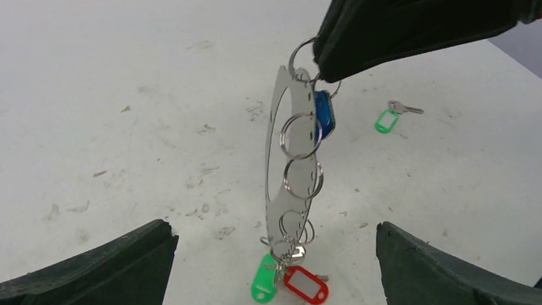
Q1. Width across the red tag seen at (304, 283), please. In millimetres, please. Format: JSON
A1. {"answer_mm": 23}

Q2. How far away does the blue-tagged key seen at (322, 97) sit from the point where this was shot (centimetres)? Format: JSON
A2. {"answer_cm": 17.0}

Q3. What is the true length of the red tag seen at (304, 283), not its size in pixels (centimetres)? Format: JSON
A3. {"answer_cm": 4.4}

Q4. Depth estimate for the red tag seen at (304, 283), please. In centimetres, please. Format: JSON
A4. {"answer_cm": 31.2}

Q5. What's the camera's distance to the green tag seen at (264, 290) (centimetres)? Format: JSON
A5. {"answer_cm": 30.4}

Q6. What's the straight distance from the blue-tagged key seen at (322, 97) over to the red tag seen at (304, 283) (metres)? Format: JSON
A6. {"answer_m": 0.194}

